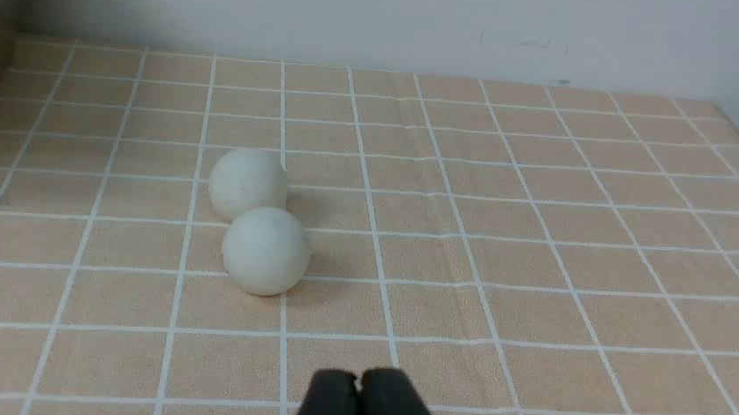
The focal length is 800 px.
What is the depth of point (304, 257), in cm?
36.0
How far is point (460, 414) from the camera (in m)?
0.323
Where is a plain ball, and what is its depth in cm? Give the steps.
Position in the image: (266, 249)
Edges: (245, 212), (285, 291)
Apparent size = sqrt((285 - 245)^2 + (291 - 212)^2) = 89 px
Real size ≈ 4.0 cm
Distance = focal length * real size / apparent size = 800 * 4.0 / 89 = 36.0 cm
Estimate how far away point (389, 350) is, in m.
0.349
